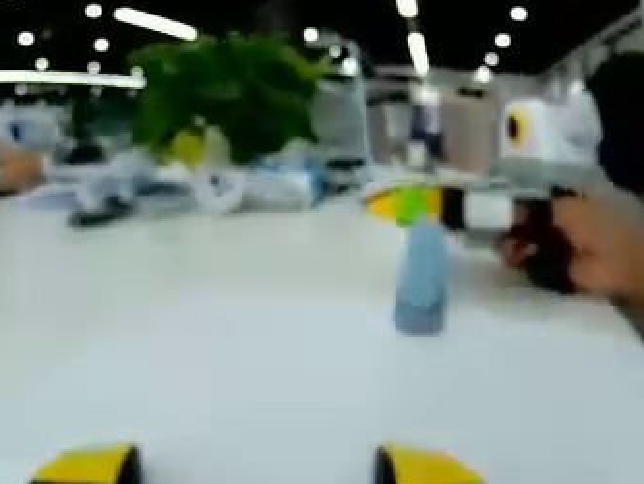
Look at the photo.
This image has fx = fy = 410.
The distance between the lens and the table at (234, 378) is 16.9 cm.
Pixel (345, 254) sits 36.4 cm from the camera.
In the real scene, pixel (614, 310) and the table at (234, 378) are separated by 27.6 cm, point to point.
Measured from the camera, pixel (91, 364) is 16.5 cm away.
